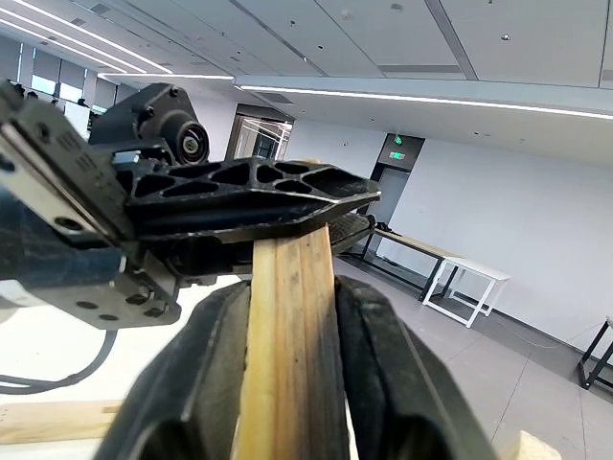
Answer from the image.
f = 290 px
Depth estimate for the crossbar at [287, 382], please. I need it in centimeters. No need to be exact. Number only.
8

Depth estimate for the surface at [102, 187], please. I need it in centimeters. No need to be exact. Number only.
9

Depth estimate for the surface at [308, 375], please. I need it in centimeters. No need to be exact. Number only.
8

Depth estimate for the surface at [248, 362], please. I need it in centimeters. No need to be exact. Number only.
8

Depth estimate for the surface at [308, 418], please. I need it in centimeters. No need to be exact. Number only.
8

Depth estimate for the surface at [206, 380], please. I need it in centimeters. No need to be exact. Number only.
6

